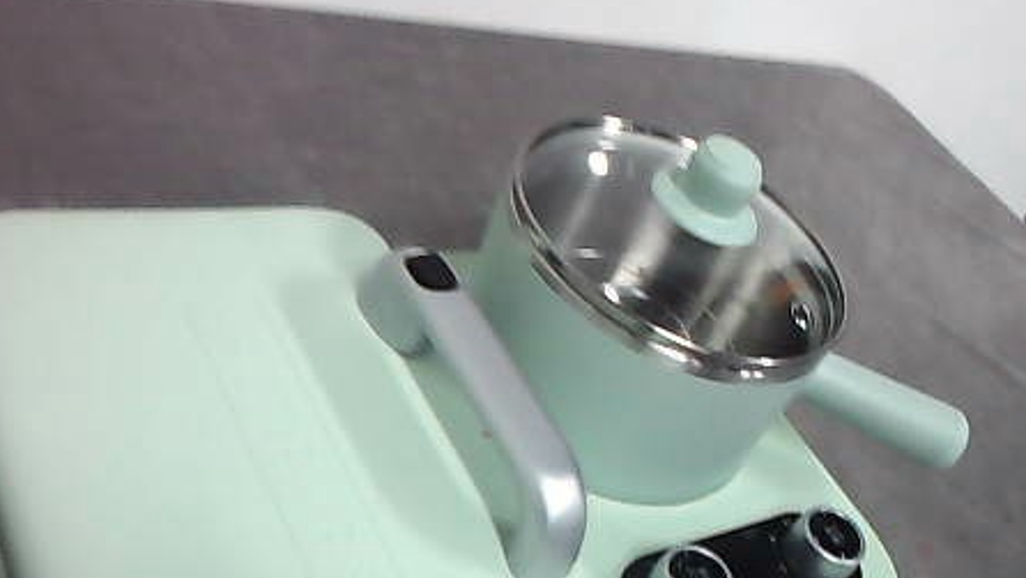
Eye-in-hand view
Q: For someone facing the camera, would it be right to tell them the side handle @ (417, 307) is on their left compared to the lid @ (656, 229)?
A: no
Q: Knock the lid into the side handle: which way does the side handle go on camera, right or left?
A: left
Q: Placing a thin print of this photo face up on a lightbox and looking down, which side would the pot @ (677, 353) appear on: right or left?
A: right
